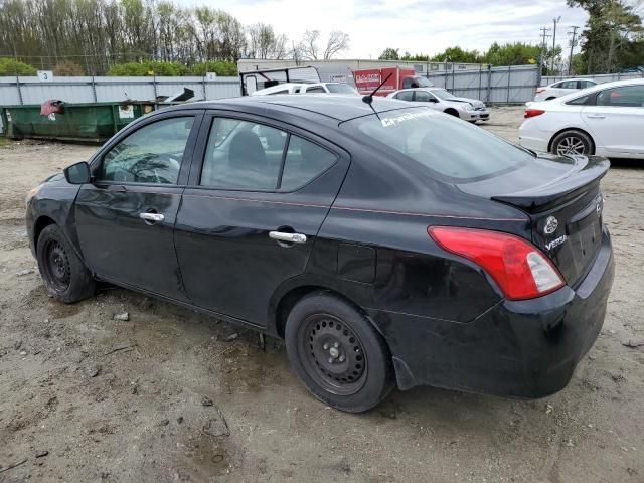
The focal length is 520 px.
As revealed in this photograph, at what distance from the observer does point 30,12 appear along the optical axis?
57.0 meters

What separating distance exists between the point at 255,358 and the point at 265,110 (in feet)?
5.22

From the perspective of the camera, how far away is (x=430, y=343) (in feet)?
7.68

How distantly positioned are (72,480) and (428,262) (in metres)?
1.91

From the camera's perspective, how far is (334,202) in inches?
101

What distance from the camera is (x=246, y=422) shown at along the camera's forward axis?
9.16 ft

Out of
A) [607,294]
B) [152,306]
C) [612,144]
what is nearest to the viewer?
[607,294]

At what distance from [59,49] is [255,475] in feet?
214

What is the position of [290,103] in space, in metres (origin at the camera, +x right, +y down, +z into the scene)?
(-0.19, -0.82, 3.08)

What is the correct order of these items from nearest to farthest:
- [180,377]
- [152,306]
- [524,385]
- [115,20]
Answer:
[524,385] → [180,377] → [152,306] → [115,20]

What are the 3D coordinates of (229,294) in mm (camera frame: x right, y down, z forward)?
(-544, 312, 3084)

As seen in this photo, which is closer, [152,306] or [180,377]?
[180,377]

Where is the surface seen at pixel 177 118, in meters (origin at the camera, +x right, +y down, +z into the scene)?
(-0.93, -0.79, 3.35)

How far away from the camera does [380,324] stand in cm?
246

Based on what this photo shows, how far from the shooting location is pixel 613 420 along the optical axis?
2.69 metres

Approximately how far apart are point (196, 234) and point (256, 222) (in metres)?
0.48

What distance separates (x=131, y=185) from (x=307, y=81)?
17684 mm

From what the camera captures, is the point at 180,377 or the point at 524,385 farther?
the point at 180,377

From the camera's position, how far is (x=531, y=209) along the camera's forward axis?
85.1 inches

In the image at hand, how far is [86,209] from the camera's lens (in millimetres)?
3822

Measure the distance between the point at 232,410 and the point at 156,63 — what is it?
52549 millimetres

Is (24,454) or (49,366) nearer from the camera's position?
(24,454)

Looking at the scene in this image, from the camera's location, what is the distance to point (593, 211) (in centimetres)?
269
